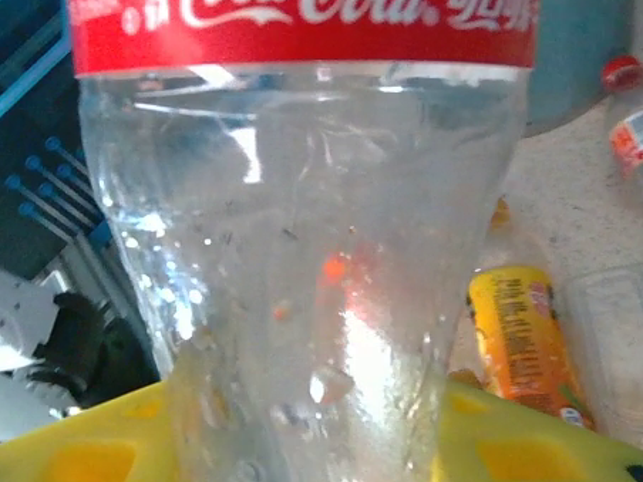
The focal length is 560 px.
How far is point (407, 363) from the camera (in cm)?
6.2
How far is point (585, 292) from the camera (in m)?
0.355
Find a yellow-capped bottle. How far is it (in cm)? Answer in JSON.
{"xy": [528, 366], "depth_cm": 34.5}
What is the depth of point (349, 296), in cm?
5.9
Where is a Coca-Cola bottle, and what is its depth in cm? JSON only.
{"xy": [303, 27], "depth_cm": 5.2}
